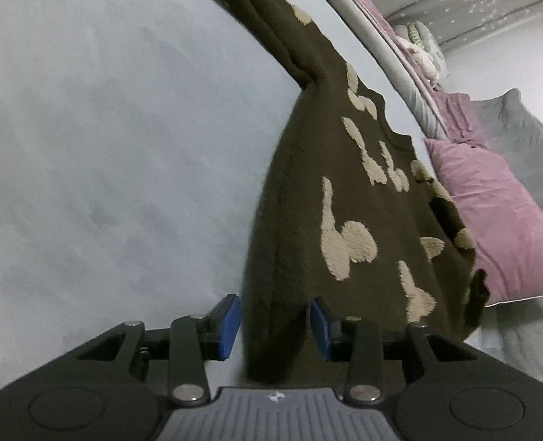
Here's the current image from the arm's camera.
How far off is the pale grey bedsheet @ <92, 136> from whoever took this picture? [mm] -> Maybe 115mm.
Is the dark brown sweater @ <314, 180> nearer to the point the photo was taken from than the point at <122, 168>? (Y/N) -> N
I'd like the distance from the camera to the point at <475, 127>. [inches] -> I'd say 45.7in.
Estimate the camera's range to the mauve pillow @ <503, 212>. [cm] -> The depth is 68.2cm.
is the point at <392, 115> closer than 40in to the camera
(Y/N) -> Y
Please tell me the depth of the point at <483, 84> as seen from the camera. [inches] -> 61.4in or so.
